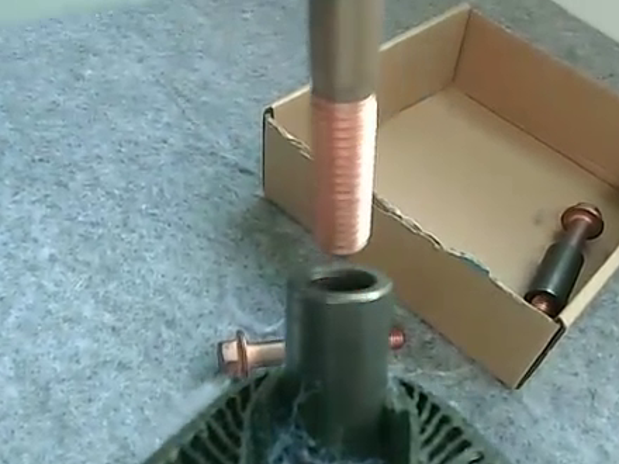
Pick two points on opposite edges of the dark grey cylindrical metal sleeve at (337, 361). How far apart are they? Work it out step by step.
Actual size ≈ 1.6 cm
Endpoints: (287, 358), (387, 364)
Size in pixels = √((387 − 287)² + (364 − 358)²) = 100 px
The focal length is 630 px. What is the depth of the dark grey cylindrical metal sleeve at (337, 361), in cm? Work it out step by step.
Depth = focal length × actual size / size in pixels = 630 × 1.6 / 100 = 10.1 cm
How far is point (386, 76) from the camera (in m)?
0.32
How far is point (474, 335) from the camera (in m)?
0.25
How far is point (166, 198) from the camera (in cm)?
29.4
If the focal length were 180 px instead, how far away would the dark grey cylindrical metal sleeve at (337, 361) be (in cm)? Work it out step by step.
Depth = focal length × actual size / size in pixels = 180 × 1.6 / 100 = 2.9 cm
